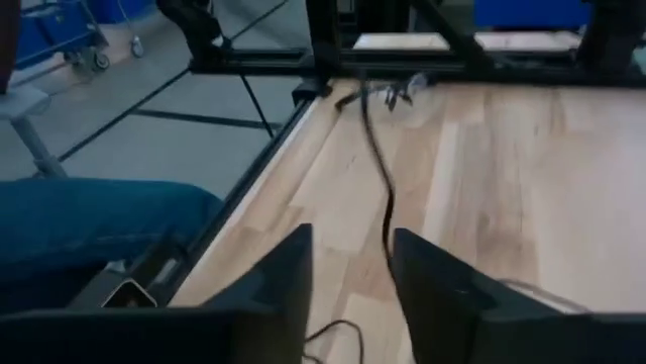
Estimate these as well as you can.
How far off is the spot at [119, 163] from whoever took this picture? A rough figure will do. Around 178 centimetres.
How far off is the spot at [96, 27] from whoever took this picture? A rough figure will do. Around 277 centimetres.
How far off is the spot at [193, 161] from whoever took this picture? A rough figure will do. Around 170 centimetres.
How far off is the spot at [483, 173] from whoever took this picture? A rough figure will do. Around 32 centimetres.
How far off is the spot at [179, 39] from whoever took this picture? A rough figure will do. Around 321 centimetres.
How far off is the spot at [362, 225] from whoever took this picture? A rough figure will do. Around 30 centimetres.
